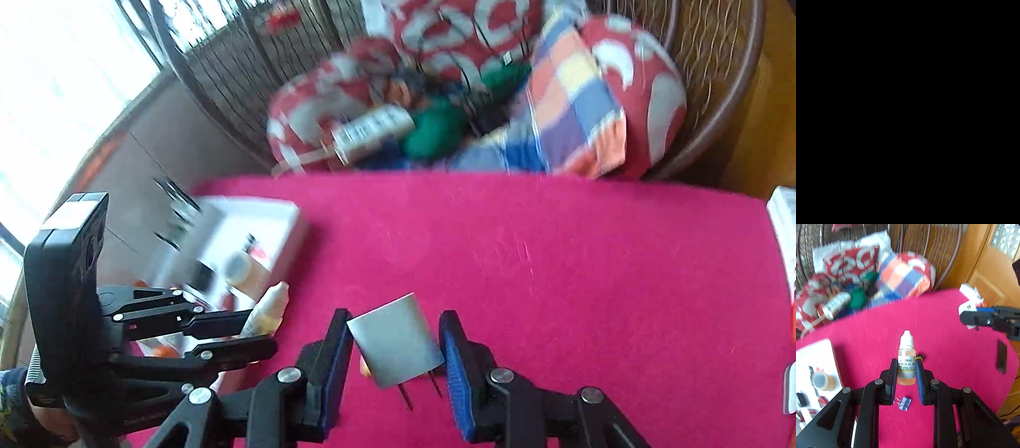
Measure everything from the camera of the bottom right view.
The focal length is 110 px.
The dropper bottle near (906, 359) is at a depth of 0.11m.
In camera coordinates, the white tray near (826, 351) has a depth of 0.24m.
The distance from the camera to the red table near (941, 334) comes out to 0.33m.
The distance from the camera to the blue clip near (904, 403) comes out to 0.21m.
